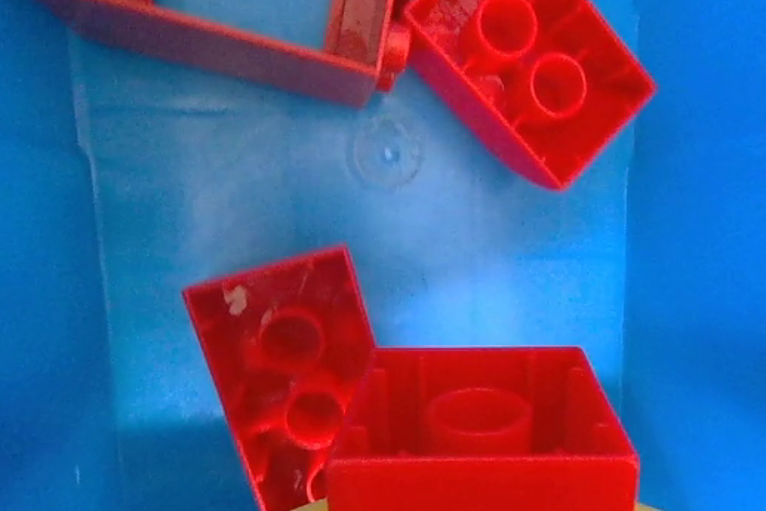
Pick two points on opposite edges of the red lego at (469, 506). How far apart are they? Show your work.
Real span: about 2.9 cm
Edge pixels: (329, 506), (633, 506)
Span in the image = 633 - 329 = 304 px
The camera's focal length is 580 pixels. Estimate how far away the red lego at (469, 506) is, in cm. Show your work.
Depth = focal length * real span / span in the image = 580 * 2.9 / 304 = 5.5 cm
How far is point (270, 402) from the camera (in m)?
0.115
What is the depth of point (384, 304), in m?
0.139
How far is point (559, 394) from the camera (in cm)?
8.0
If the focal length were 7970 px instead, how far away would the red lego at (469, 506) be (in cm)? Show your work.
Depth = focal length * real span / span in the image = 7970 * 2.9 / 304 = 76.0 cm
